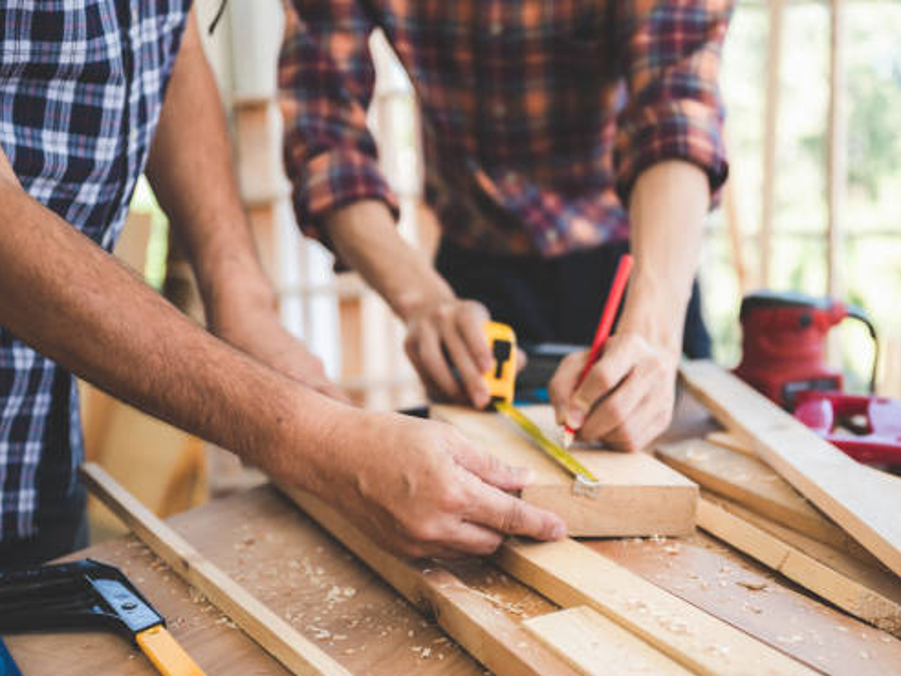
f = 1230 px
Operator: What's the as-the-crow-flies distance from the dark trousers at (550, 292) to the shirt cuff at (671, 143)?
Robot: My estimate is 0.30 m.
Operator: What is the direct line distance between the yellow tape measure at (506, 407) and the red power tool at (793, 343)?
Robot: Around 0.32 m.
Operator: Q: distance between point (555, 294) and point (812, 499)?
Robot: Approximately 0.60 m.
